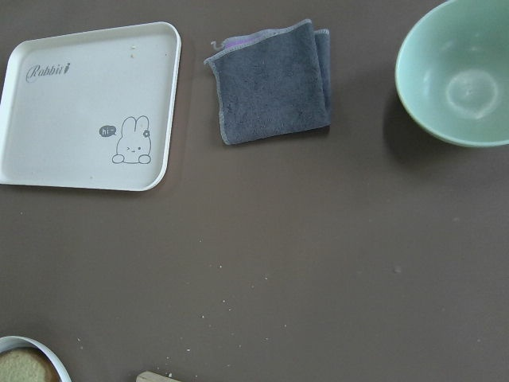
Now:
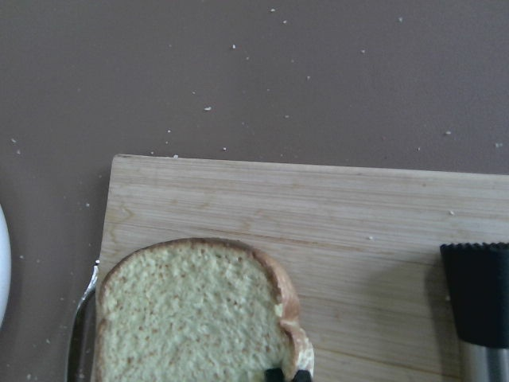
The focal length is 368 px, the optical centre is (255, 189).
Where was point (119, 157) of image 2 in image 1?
[140, 377]
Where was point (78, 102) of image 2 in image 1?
[116, 325]
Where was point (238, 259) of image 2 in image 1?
out of view
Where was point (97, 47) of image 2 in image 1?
[127, 293]
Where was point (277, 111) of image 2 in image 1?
[223, 361]
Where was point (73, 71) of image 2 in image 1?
[113, 304]
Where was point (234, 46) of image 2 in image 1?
[202, 316]
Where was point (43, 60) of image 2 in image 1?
[95, 292]
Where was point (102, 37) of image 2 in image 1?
[131, 287]
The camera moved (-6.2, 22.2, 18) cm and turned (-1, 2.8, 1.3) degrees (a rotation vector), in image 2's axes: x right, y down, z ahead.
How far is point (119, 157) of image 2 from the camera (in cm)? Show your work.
Match in image 1: (140, 377)
Lens distortion: small
Corrected for the turn = (140, 377) rotated by (1, -2.8, -1.3) degrees = (125, 375)
Shift in y = 375 - 157 = 218 px
Pixels from centre = 375 - 189 = 186 px
Depth = (focal length * move down - pixels from centre * move ahead) / shift = (368 * 22.2 - 186 * 18) / 218 = (8169.6 - 3348) / 218 = 4821.6 / 218 = 22.1 cm
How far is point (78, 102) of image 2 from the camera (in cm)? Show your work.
Match in image 1: (116, 325)
Lens distortion: small
Corrected for the turn = (116, 325) rotated by (1, -2.8, -1.3) degrees = (99, 324)
Shift in y = 324 - 102 = 222 px
Pixels from centre = 324 - 189 = 135 px
Depth = (focal length * move down - pixels from centre * move ahead) / shift = (368 * 22.2 - 135 * 18) / 222 = (8169.6 - 2430) / 222 = 5739.6 / 222 = 25.9 cm
